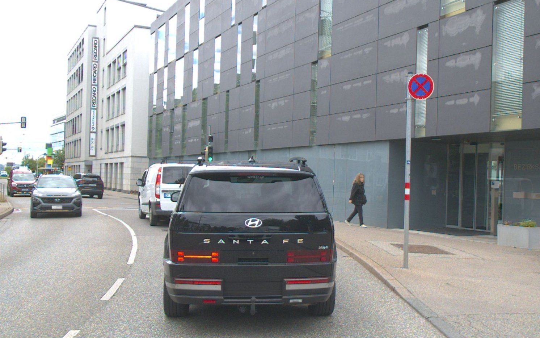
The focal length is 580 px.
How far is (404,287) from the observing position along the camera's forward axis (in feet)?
26.3

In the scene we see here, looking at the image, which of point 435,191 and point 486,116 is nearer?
point 486,116

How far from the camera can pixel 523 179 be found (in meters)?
17.6

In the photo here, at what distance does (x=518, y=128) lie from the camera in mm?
14443

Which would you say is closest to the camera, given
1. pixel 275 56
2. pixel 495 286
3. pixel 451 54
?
pixel 495 286

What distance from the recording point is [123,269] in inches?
389

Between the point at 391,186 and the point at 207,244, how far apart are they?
14.4m

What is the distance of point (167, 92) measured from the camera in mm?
43264

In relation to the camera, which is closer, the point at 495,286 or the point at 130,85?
the point at 495,286

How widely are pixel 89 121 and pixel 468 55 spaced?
70363mm

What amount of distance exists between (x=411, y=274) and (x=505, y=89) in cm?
784

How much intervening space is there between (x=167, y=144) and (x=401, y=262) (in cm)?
3442

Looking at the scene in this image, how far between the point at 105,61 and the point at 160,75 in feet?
81.4

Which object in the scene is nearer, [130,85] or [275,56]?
[275,56]

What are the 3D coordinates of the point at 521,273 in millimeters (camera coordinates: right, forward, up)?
(4129, 9521, -1630)

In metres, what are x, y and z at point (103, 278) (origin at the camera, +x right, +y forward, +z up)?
(-2.55, 8.99, -1.60)

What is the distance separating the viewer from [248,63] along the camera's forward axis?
97.3 ft

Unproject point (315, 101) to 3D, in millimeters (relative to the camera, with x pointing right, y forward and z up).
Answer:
(1820, 23653, 2609)

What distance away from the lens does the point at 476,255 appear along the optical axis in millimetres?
11575

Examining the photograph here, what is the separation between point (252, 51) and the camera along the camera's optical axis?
29.2 metres

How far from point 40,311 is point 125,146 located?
50.5 m

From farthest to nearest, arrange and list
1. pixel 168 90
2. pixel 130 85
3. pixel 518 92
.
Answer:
pixel 130 85
pixel 168 90
pixel 518 92

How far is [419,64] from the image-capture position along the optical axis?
17856mm
